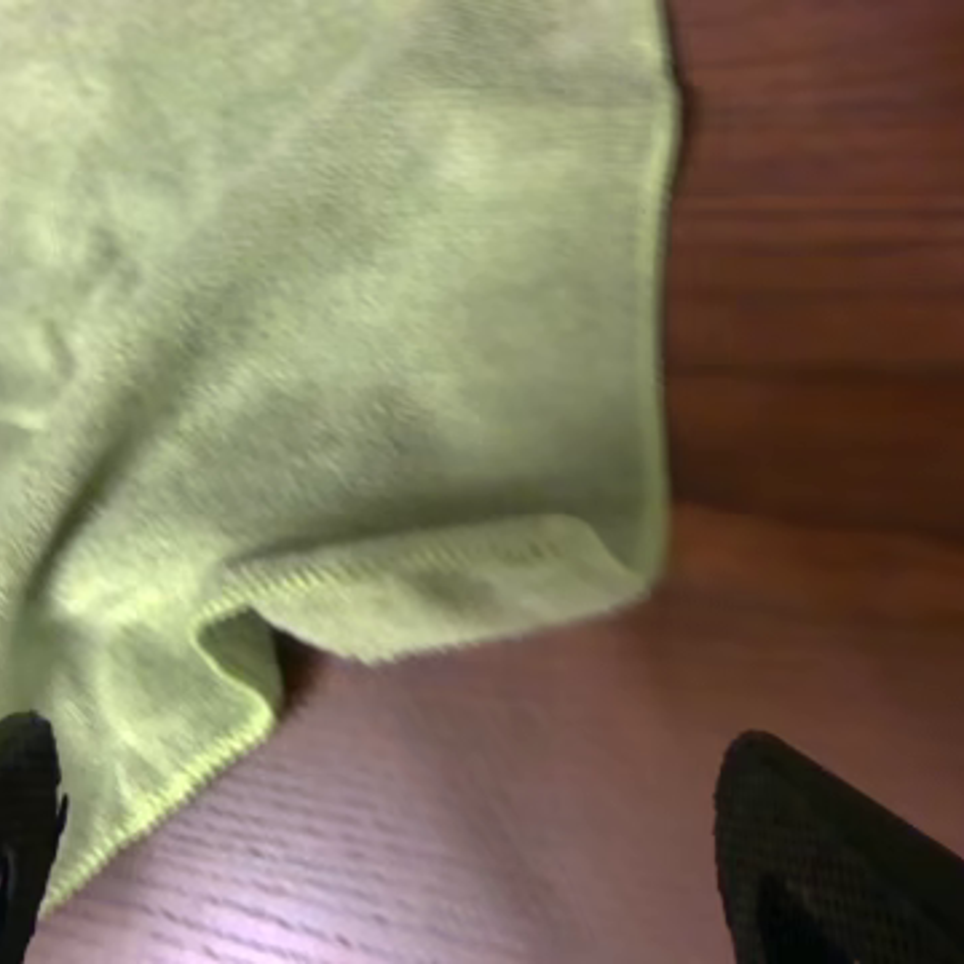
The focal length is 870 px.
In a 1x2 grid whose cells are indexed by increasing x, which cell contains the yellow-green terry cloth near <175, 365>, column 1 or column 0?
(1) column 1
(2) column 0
2

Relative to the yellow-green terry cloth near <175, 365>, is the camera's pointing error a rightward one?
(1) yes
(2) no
1

